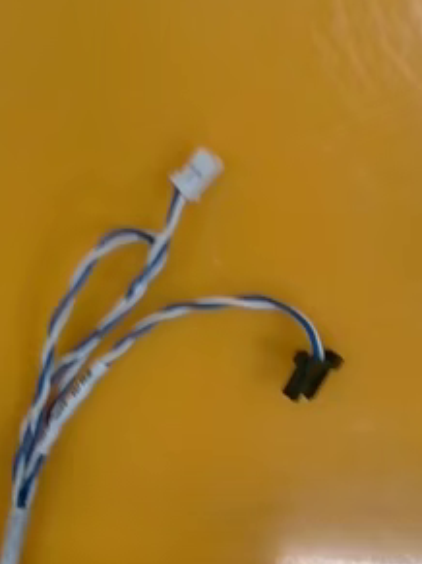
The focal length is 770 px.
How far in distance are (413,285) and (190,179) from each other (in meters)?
0.05

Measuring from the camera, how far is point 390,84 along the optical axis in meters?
0.14

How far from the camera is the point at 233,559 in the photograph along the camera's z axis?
17.5 centimetres

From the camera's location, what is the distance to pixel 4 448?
0.16 metres

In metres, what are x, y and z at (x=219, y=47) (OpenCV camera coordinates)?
(0.001, -0.041, 0.139)

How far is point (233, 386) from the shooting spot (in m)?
0.16

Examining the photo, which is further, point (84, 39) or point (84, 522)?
point (84, 522)

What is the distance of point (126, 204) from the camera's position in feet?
0.48

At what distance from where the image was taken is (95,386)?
157 mm

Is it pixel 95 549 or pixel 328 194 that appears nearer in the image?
pixel 328 194

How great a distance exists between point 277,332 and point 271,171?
0.108 feet

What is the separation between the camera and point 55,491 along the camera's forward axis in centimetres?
16.4

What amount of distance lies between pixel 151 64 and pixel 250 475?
0.09 meters

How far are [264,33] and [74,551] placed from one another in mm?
117

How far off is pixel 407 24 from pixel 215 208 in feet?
0.15

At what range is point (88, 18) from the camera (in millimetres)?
135

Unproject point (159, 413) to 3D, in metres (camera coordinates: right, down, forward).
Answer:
(-0.011, 0.028, 0.161)

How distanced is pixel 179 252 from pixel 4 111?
4.2cm

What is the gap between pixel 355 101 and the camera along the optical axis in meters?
0.14

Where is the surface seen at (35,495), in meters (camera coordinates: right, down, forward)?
(-0.039, 0.047, 0.163)
